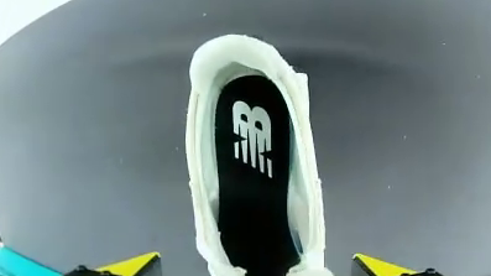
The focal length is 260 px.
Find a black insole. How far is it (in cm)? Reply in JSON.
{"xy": [251, 114], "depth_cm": 19.3}
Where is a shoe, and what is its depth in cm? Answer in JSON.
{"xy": [251, 157], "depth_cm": 20.0}
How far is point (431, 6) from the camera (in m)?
0.195
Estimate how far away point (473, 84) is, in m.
0.204
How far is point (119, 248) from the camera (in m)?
0.281
